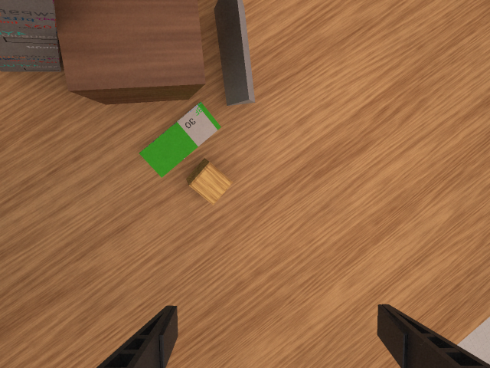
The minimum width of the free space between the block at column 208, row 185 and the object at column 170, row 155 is 1 centimeter.
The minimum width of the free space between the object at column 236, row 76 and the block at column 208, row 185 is 5 centimeters.
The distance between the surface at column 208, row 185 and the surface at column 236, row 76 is 8 centimeters.
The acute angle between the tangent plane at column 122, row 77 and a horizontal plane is 0°.
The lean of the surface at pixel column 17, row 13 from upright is 0°.
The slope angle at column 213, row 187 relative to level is 0°.
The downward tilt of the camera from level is 72°.
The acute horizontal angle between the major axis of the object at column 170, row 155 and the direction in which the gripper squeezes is 38°.
